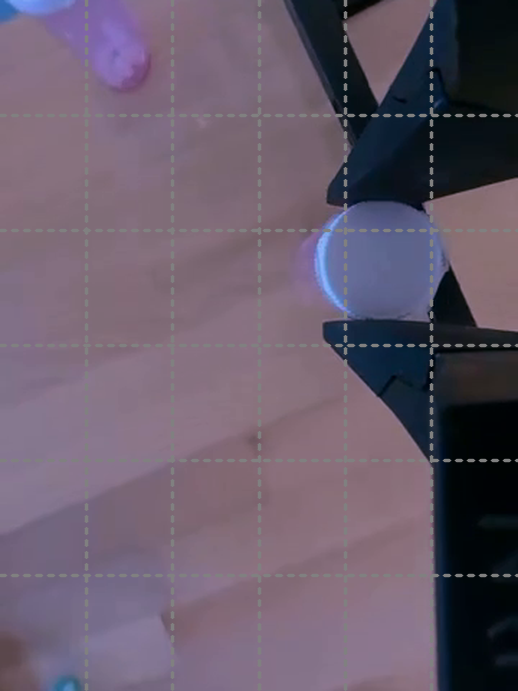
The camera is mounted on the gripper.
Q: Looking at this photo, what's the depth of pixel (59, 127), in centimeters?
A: 18.4
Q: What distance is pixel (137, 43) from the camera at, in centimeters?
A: 16.5
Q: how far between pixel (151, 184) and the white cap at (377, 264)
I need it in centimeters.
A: 11.7
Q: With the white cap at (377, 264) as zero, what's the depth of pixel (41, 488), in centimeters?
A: 10.1
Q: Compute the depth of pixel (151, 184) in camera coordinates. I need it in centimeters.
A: 18.2
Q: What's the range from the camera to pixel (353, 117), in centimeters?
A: 13.7
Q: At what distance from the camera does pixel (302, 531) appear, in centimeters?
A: 34.0
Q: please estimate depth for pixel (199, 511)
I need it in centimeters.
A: 34.9
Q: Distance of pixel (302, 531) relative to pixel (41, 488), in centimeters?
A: 19.9
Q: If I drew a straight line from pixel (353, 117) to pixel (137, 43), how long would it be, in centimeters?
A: 9.1
